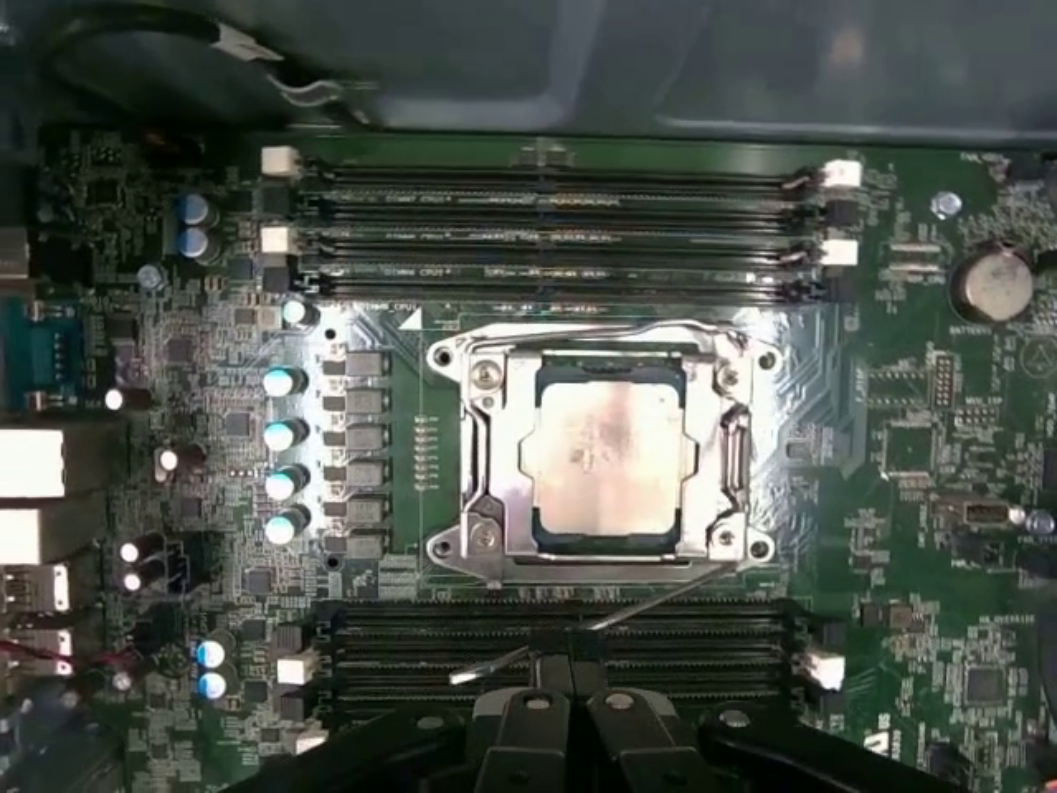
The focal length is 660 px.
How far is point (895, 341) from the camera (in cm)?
19.5
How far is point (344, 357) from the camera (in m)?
0.188
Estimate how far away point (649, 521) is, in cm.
18.8
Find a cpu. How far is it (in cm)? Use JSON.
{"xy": [603, 451], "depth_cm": 18.5}
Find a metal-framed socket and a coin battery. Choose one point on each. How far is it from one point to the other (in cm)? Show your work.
Metal-framed socket: at (464, 498), depth ≈ 18.8 cm
Coin battery: at (991, 286), depth ≈ 18.8 cm
Gap across the image ≈ 16.5 cm
Depth gap = 18.8 − 18.8 = 0.0 cm
Total distance = √(gap across the image² + depth gap²) = √(16.5² + 0.0²) = 16.5 cm
